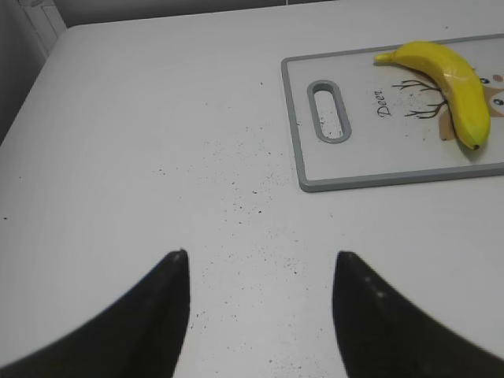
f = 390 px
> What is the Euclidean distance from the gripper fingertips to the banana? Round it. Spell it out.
Forty centimetres
